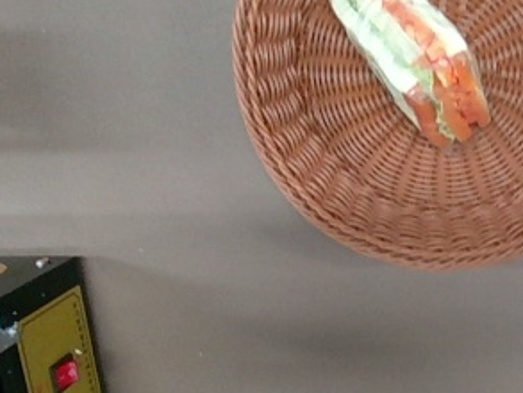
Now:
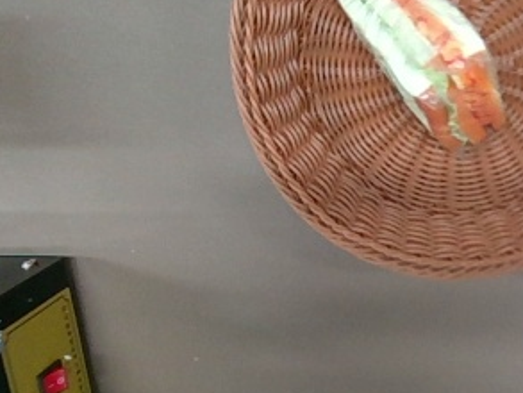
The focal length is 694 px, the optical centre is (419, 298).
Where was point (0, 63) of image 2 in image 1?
[17, 73]
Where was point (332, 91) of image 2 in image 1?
[328, 95]
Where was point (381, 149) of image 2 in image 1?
[374, 149]
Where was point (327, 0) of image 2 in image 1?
[323, 11]
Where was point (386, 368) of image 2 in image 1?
[382, 361]
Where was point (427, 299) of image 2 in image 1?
[420, 293]
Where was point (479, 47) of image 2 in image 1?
[462, 47]
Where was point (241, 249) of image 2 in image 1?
[243, 247]
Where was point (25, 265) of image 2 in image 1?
[39, 263]
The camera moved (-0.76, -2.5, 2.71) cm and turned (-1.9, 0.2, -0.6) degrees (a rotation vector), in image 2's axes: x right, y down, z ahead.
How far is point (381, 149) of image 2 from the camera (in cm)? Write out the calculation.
In image 1: (374, 149)
Lens distortion: small
Corrected for the turn = (374, 149) rotated by (1.9, -0.2, 0.6) degrees = (373, 124)
Parallax in y = 124 - 149 = -25 px
Pixels from centre = 124 - 298 = -174 px
Depth = (focal length * move down - pixels from centre * move ahead) / parallax = (694 * (-2.5) - (-174) * 2.71) / (-25) = (-1735 - (-471.54)) / (-25) = -1263.46 / (-25) = 50.5 cm
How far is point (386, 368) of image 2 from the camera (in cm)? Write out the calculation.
In image 1: (382, 361)
Lens distortion: small
Corrected for the turn = (382, 361) rotated by (1.9, -0.2, 0.6) degrees = (379, 337)
Parallax in y = 337 - 368 = -31 px
Pixels from centre = 337 - 298 = 39 px
Depth = (focal length * move down - pixels from centre * move ahead) / parallax = (694 * (-2.5) - 39 * 2.71) / (-31) = (-1735 - 105.69) / (-31) = -1840.69 / (-31) = 59.4 cm
